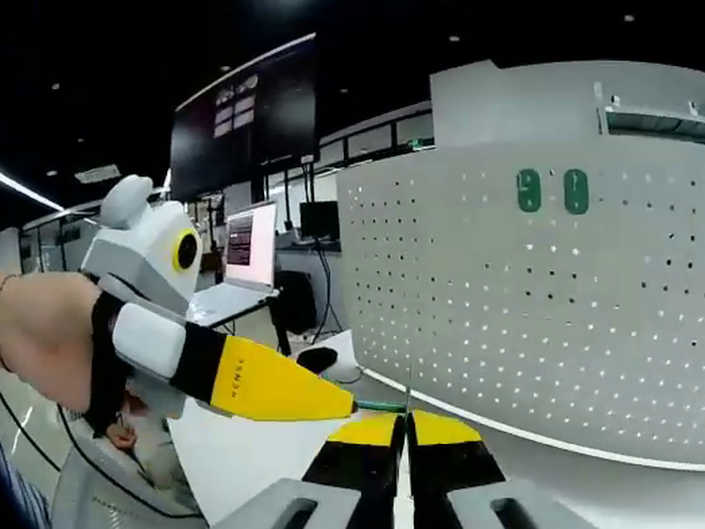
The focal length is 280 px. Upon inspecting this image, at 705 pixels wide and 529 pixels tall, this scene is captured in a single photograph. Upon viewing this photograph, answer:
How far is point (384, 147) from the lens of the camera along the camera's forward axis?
4.100 metres

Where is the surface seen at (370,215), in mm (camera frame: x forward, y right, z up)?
(431, 26, 75)

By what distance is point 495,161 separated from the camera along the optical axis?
263 millimetres

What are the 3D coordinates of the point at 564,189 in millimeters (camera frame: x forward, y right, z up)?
(212, 199, 77)

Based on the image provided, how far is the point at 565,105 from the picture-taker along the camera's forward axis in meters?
1.792

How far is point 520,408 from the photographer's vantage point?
281mm

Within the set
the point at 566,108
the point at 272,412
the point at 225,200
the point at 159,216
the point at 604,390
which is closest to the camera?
the point at 272,412

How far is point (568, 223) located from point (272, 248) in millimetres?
660

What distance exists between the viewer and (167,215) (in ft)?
0.468

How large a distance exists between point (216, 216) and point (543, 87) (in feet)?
14.075

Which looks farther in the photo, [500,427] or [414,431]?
[500,427]

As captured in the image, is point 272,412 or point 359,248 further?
point 359,248

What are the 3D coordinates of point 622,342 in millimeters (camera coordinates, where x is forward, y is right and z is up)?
(179, 263, -75)

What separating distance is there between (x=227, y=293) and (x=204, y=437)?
50.9cm

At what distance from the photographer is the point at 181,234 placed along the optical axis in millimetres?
153

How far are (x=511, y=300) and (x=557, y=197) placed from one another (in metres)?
0.124

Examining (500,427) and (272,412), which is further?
(500,427)

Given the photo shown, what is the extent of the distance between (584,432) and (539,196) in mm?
289

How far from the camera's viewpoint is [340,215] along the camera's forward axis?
0.488 meters

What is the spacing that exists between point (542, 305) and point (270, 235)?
656 millimetres

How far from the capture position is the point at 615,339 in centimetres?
18.6

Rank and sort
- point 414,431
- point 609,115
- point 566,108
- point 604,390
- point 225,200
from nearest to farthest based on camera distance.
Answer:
point 414,431 → point 604,390 → point 609,115 → point 566,108 → point 225,200

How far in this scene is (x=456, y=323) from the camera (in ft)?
1.123
